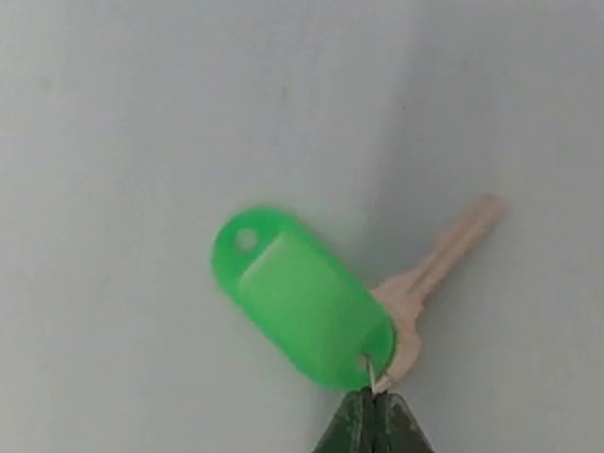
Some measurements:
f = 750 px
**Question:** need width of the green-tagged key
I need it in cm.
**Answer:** Measured across, the green-tagged key comes to 2.2 centimetres.

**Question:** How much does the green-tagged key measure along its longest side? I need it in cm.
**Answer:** A ruler laid along the green-tagged key would read about 4.8 centimetres.

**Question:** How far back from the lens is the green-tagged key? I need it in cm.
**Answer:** The camera sees the green-tagged key at a depth of 16.3 centimetres.

